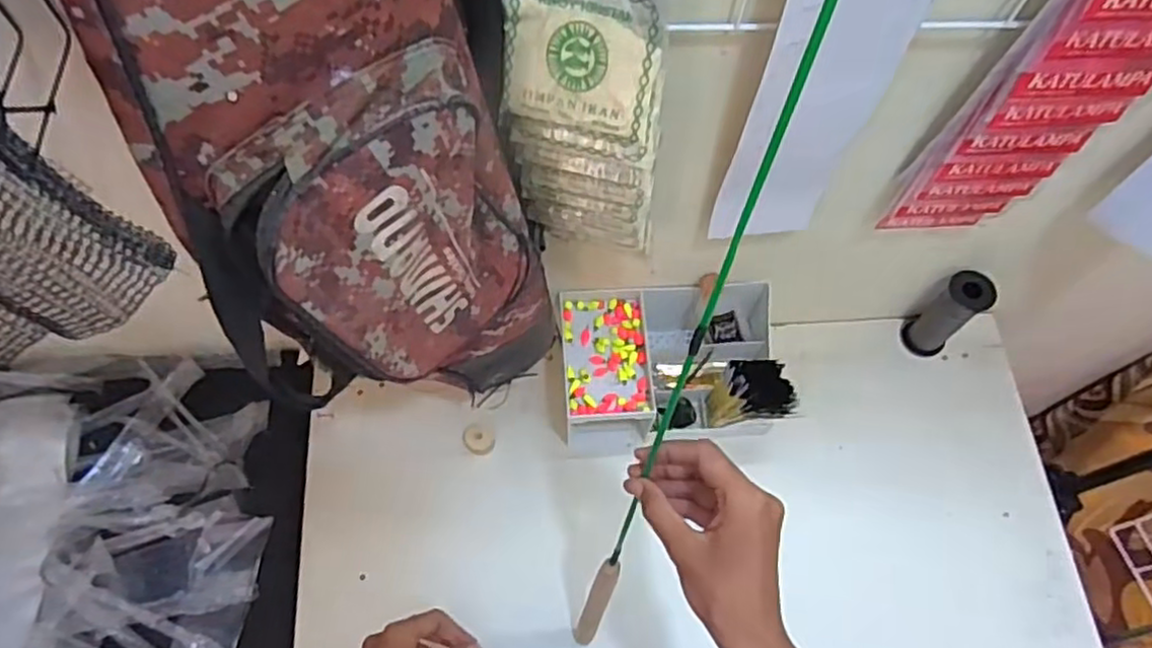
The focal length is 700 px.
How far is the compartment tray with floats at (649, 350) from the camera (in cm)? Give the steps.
Edges: (562, 389), (796, 389)
True span ≈ 25.6 cm
Apparent span = 796 − 562 = 234 px
Depth = focal length × true span ÷ apparent span = 700 × 25.6 ÷ 234 = 76.6 cm
